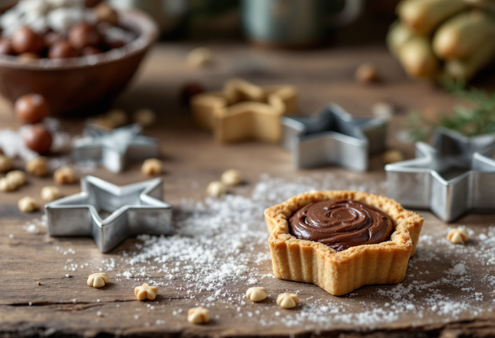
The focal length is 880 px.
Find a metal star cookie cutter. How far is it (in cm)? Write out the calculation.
Position in the image: (120, 208)
Endpoints: (46, 215), (171, 208)
Size in the image = √((171 - 46)² + (215 - 208)²) = 125 px
Physical size ≈ 6.6 cm
Depth = focal length · physical size / size in the image = 880 · 6.6 / 125 = 46.5 cm
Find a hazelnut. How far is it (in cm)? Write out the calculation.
Position in the image: (31, 108)
Endpoints: (14, 109), (49, 107)
Size in the image = √((49 - 14)² + (109 - 107)²) = 35 px
Physical size ≈ 2.2 cm
Depth = focal length · physical size / size in the image = 880 · 2.2 / 35 = 55.3 cm
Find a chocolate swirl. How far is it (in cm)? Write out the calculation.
Position in the image: (340, 224)
Endpoints: (289, 221), (392, 226)
Size in the image = √((392 - 289)² + (226 - 221)²) = 103 px
Physical size ≈ 5.0 cm
Depth = focal length · physical size / size in the image = 880 · 5.0 / 103 = 42.7 cm
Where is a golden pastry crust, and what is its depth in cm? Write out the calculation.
Position in the image: (347, 260)
Endpoints: (269, 244), (414, 247)
Size in the image = √((414 - 269)² + (247 - 244)²) = 145 px
Physical size ≈ 6.9 cm
Depth = focal length · physical size / size in the image = 880 · 6.9 / 145 = 41.9 cm
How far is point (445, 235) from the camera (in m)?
0.46
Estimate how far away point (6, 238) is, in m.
0.47
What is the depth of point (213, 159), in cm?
55.0
